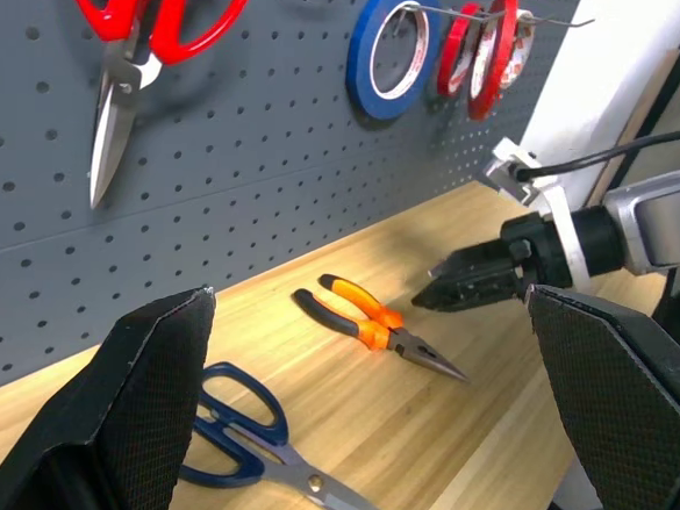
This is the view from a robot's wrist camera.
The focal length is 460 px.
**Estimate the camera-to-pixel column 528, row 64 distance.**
About 65.3 cm.

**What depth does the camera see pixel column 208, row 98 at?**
That's 29.8 cm.

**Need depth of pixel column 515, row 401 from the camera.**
I'd estimate 36.8 cm.

